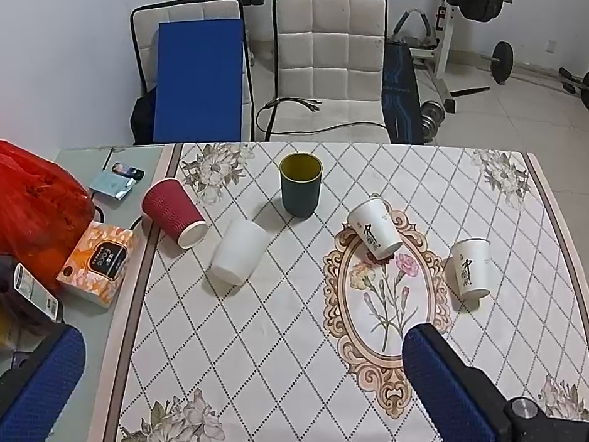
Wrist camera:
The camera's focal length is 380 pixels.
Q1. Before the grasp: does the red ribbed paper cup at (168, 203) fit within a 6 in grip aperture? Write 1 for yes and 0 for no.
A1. 1

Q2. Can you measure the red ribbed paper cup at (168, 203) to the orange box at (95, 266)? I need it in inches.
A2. 6.9 in

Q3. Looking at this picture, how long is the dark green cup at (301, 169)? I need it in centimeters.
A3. 12.0 cm

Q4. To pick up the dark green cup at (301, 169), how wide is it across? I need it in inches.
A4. 2.7 in

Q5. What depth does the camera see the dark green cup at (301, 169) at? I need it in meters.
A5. 0.690 m

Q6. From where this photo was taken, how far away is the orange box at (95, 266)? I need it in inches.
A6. 24.7 in

